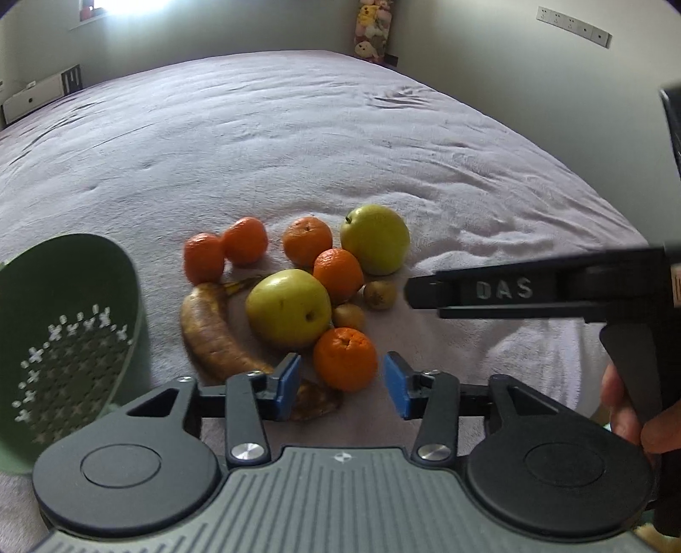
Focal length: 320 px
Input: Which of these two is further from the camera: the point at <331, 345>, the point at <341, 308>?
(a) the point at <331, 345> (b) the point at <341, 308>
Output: b
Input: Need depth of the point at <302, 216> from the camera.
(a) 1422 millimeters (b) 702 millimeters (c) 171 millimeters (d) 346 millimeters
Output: d
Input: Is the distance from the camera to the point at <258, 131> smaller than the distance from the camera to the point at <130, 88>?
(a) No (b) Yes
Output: b
